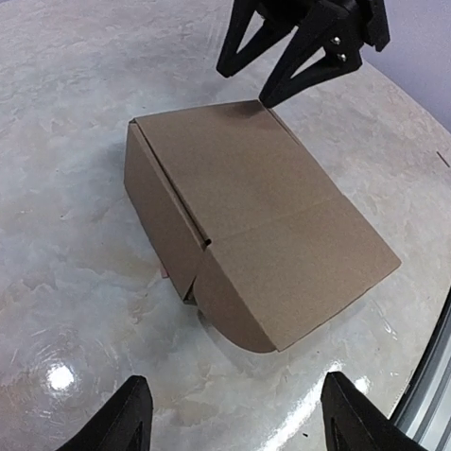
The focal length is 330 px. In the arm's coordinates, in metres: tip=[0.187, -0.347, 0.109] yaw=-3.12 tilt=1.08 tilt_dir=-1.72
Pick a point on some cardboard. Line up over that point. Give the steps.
Cardboard: at (254, 234)
Going straight down, the gripper lands at: (184, 406)
Offset right in the image ≈ 0.023 m
Offset up in the image ≈ 0.080 m
Image right, in the arm's axes = (cos(yaw), sin(yaw)) = (cos(-3.12), sin(-3.12)) = (-1.000, -0.022)
Image up, in the arm's axes = (-sin(yaw), cos(yaw)) = (0.022, -1.000)
Move = offset right · image right + offset up · image up = 0.023 · (-1.000, -0.022) + 0.080 · (0.022, -1.000) = (-0.021, -0.081) m
Target = tip + move = (0.187, -0.347) + (-0.021, -0.081) = (0.166, -0.428) m
Length of the move = √((-0.021)² + (-0.081)²) = 0.084 m
Lined up before moving (within 0.02 m)? 0.084 ≥ 0.02, so no
